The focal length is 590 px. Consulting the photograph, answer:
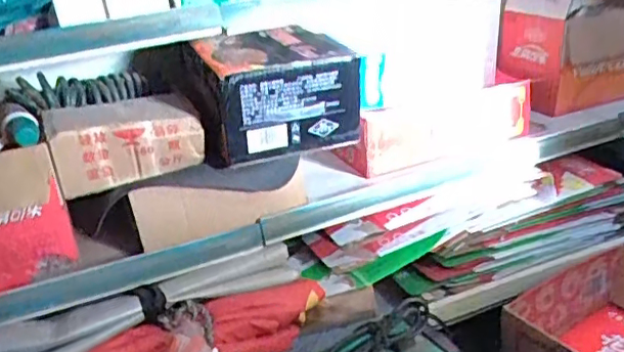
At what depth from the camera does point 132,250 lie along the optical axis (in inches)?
41.00

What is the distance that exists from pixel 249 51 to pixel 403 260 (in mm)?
523

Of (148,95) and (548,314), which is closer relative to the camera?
(148,95)

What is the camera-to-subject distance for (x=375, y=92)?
123.0 centimetres

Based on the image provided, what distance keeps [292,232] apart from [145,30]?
0.463 m

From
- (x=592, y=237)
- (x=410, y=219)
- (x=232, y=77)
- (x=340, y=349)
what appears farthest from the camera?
(x=592, y=237)

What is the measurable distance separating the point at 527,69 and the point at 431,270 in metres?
0.497

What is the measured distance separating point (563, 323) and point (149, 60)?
103.8 centimetres

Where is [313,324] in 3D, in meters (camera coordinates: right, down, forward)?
(0.003, 0.301, 1.201)

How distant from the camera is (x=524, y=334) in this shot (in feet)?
3.993

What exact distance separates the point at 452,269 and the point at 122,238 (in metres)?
0.681

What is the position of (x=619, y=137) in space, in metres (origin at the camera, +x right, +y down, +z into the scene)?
(0.703, -0.088, 1.358)

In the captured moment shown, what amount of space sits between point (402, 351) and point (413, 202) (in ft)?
0.950

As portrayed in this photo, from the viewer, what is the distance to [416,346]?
107.4 centimetres

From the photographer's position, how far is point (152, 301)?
0.963m

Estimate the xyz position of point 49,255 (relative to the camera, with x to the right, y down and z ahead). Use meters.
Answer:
(-0.429, 0.130, 0.972)

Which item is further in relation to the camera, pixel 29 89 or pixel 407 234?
pixel 407 234

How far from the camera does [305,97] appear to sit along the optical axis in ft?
3.155

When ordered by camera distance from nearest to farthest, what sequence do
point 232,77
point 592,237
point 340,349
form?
point 232,77, point 340,349, point 592,237

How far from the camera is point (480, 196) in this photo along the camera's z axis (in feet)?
4.012

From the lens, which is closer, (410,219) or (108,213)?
(108,213)

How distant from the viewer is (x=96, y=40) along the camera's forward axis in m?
0.911

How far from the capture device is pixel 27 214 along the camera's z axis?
3.025 feet
